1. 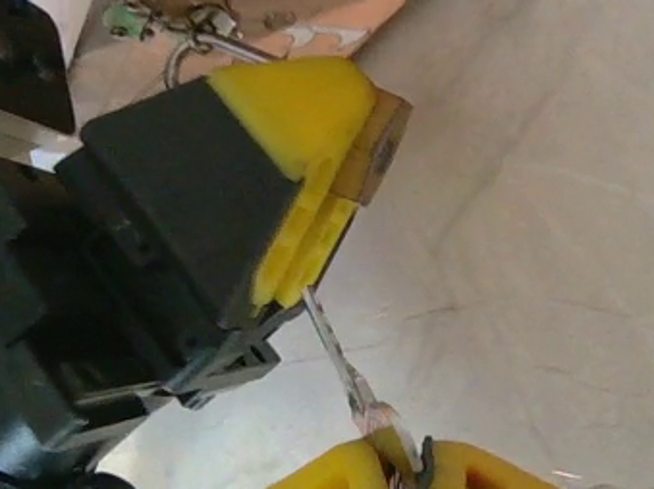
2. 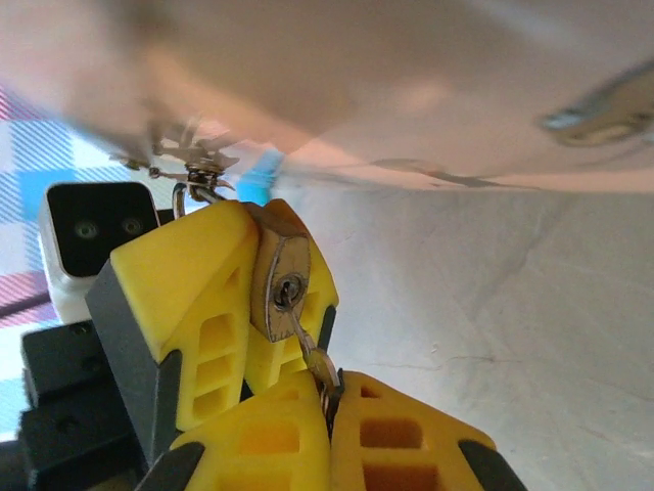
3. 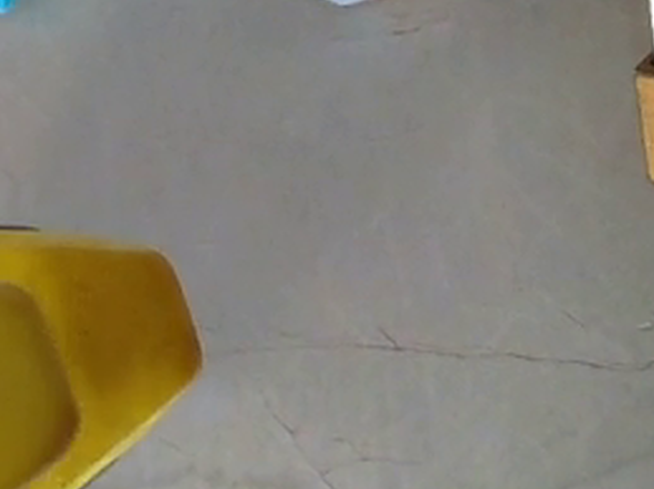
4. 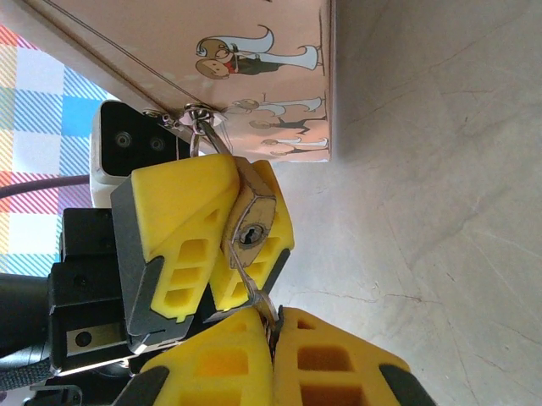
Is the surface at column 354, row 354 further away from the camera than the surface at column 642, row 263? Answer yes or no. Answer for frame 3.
yes
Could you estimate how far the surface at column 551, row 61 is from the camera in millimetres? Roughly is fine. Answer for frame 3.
238 millimetres.
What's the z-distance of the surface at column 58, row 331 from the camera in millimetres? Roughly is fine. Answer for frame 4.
Depth: 132 millimetres.
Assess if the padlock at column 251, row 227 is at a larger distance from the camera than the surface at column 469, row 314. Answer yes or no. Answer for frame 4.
no
